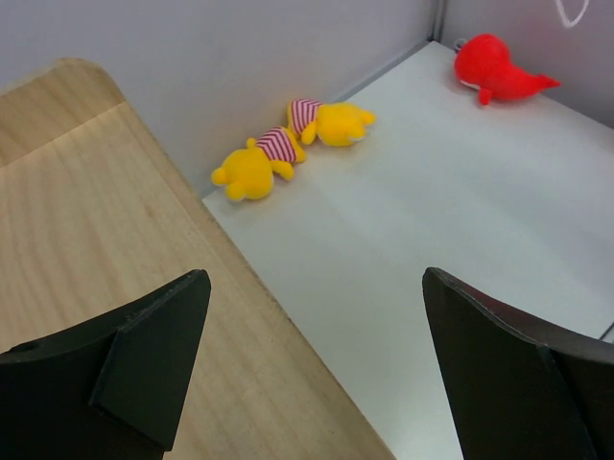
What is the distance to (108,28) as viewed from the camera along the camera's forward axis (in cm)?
53.3

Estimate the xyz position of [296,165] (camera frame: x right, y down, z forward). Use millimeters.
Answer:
(-34, -146, 840)

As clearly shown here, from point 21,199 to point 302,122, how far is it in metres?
0.599

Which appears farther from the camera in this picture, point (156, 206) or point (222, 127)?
point (222, 127)

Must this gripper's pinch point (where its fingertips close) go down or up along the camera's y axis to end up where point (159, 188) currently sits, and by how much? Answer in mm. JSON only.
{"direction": "up", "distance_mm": 52}

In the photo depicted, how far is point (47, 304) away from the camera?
0.820 ft

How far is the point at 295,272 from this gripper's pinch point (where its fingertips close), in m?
0.565

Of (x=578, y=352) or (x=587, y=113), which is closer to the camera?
(x=578, y=352)

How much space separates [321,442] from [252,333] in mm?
70

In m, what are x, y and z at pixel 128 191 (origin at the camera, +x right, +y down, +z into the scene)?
(-0.145, -0.031, 0.294)

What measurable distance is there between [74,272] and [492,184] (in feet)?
2.404

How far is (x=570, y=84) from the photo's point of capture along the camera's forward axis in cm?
82.4

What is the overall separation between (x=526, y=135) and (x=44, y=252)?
2.864 ft

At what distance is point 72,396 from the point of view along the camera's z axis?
0.068 meters

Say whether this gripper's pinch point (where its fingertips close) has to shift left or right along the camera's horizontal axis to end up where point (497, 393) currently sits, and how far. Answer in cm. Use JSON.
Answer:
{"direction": "right", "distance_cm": 4.3}

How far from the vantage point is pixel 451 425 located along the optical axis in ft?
1.806

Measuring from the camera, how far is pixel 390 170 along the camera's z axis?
80.0 cm

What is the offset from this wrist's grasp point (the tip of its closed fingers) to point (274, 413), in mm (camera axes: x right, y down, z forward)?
(-21, 78, 49)

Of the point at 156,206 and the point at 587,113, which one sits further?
the point at 587,113

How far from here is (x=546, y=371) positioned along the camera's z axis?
69 mm

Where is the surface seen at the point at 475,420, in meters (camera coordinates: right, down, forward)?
(0.045, 0.052, 0.102)

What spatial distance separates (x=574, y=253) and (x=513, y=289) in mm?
134

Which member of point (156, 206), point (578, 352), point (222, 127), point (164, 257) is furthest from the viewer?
point (222, 127)

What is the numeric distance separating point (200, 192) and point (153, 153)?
540 mm

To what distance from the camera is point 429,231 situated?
2.352ft

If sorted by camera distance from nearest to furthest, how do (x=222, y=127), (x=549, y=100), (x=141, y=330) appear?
(x=141, y=330) < (x=222, y=127) < (x=549, y=100)

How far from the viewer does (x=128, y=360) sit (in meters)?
0.088
